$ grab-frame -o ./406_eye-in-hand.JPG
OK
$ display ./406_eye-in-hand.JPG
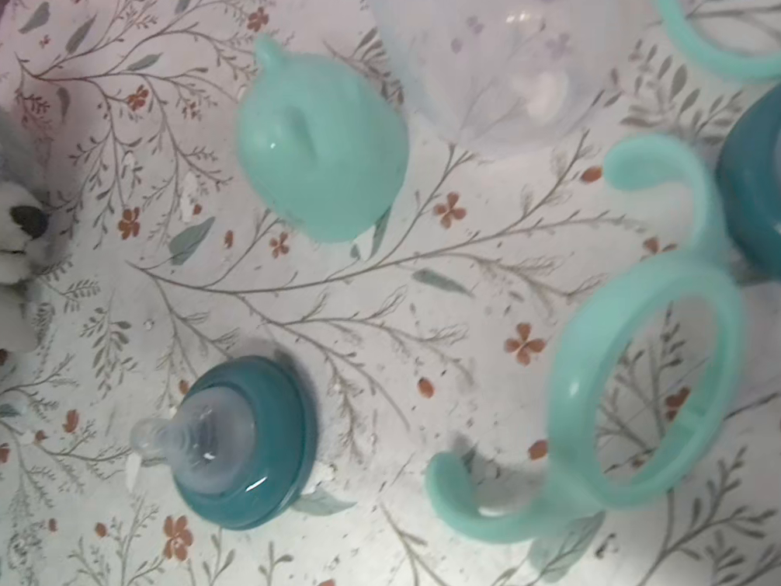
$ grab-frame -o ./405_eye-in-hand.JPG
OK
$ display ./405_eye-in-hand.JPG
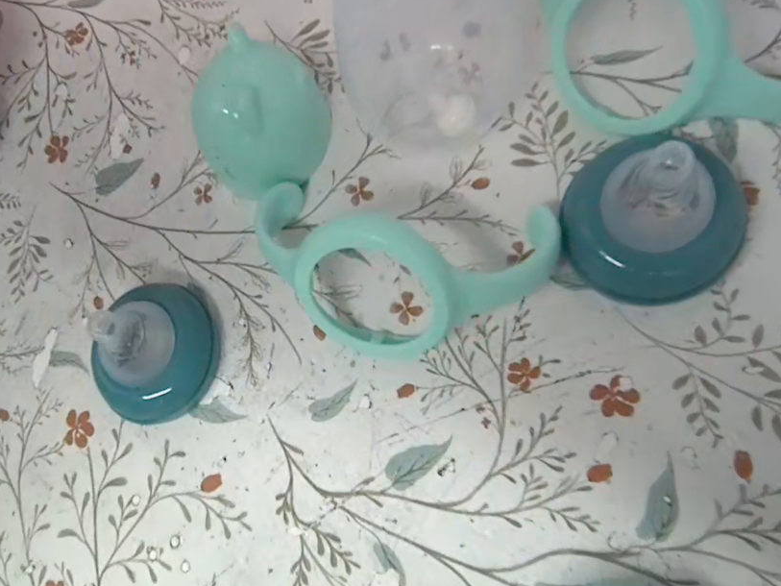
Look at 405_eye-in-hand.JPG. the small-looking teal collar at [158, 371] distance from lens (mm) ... 306
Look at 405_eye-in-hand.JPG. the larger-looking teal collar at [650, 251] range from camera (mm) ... 248
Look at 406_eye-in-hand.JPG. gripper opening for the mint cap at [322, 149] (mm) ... 69
